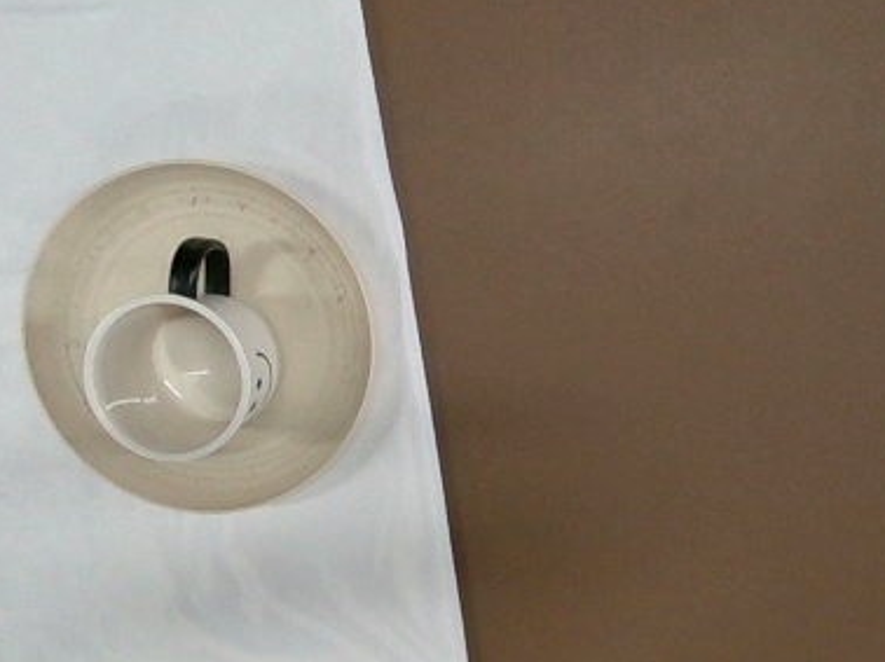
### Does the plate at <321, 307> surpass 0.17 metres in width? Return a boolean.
True

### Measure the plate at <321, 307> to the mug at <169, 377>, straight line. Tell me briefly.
Roughly 0.113 metres.

